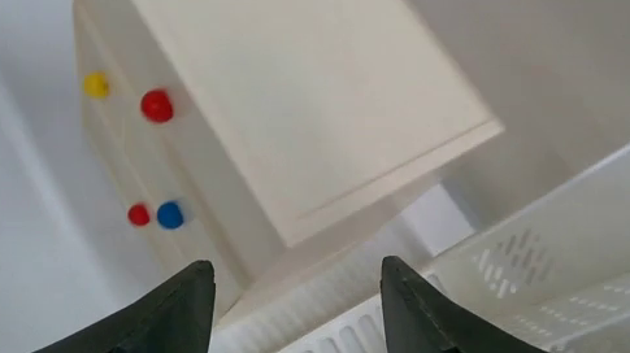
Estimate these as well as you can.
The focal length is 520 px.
Operator: If the camera pans steadily, which direction, left or right, makes the yellow knob at (95,83) drop out of view soonest?
Robot: right
Operator: Which side, right or left, should the arm veer to deliberately nudge the red knob at (155,105)?
Robot: left
